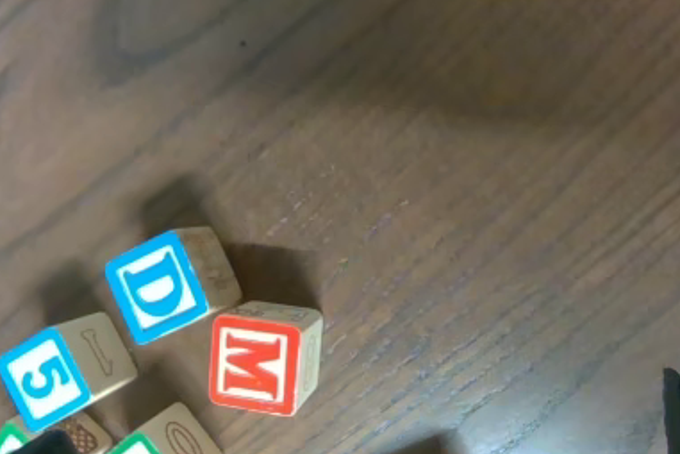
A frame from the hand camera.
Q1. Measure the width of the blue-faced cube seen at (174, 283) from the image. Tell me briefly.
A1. 3.9 cm wide.

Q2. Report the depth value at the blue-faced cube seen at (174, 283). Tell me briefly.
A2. About 19.2 cm from the camera.

